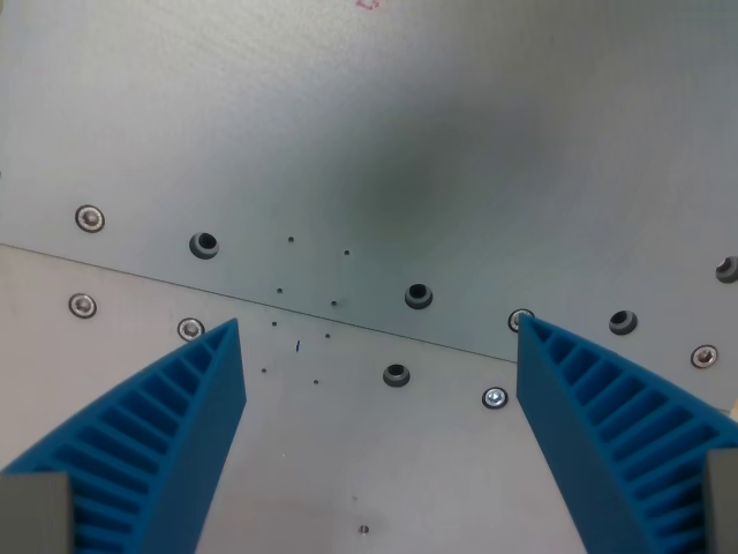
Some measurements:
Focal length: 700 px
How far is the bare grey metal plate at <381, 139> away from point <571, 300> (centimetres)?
Around 17.5 cm.

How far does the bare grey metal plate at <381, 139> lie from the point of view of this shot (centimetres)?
The depth is 44.0 cm.

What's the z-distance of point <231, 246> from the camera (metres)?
Approximately 0.472 m.

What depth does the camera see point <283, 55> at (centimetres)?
Approximately 41.9 cm.

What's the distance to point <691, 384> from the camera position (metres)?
About 0.521 m from the camera.

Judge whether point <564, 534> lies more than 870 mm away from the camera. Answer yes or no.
No.

